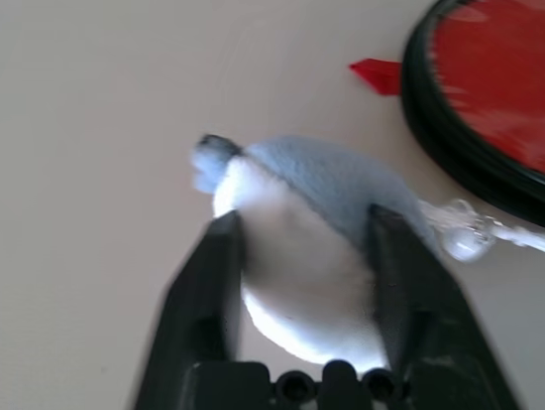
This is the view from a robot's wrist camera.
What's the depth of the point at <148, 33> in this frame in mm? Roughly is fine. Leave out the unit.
271
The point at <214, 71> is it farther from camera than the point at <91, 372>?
yes
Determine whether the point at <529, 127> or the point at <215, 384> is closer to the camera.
point at <215, 384>
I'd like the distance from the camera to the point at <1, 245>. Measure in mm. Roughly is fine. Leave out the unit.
191
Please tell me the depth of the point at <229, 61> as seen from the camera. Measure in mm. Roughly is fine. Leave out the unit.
252
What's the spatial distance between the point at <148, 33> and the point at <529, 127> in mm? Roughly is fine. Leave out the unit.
244
